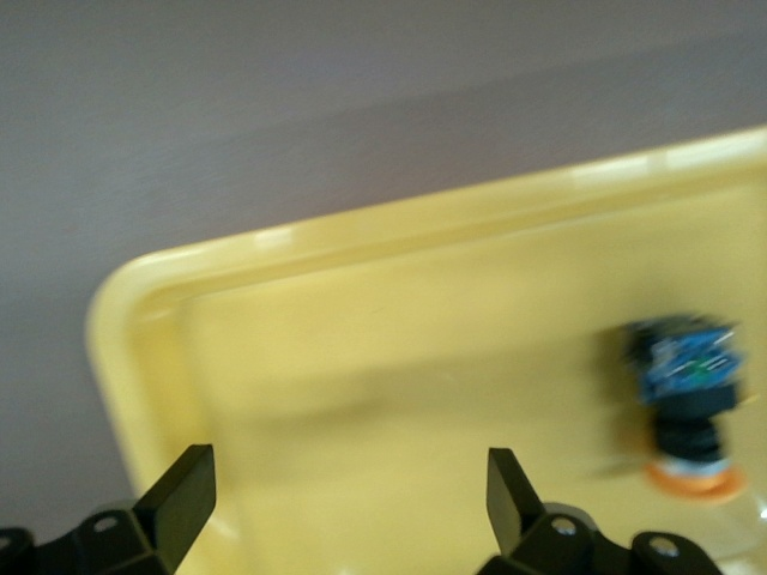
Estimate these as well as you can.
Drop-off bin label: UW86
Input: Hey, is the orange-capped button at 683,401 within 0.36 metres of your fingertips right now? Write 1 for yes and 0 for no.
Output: 1
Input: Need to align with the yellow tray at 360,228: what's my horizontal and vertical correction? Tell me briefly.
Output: The move is 0.001 metres to the right and 0.081 metres up.
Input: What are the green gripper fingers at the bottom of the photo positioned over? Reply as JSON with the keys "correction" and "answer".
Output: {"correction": "The gripper fingers are black, not green.", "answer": "a yellow tray"}
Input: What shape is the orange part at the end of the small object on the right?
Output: Round, like a disc or ring
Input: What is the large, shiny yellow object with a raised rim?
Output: It is a yellow tray.
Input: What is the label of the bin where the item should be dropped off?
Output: UW86
